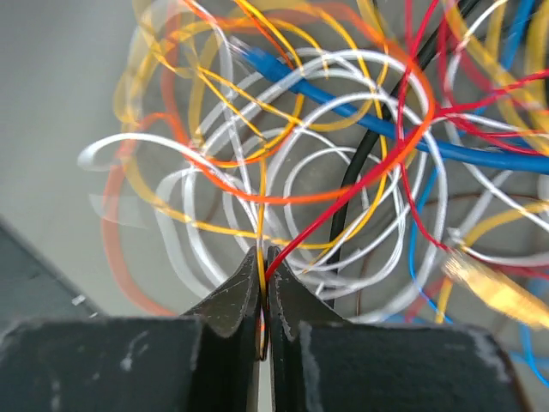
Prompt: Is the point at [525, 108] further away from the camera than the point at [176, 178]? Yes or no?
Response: No

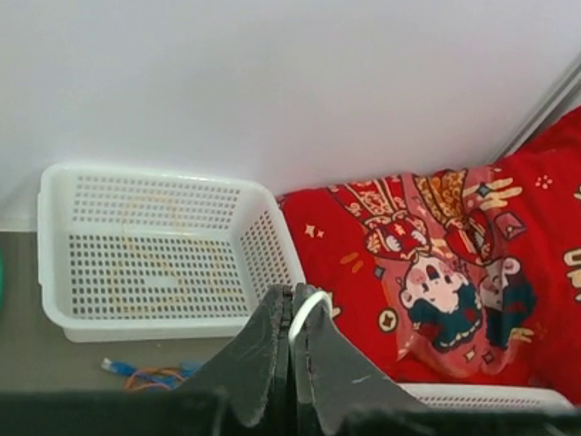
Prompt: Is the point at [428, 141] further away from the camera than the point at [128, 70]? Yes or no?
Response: Yes

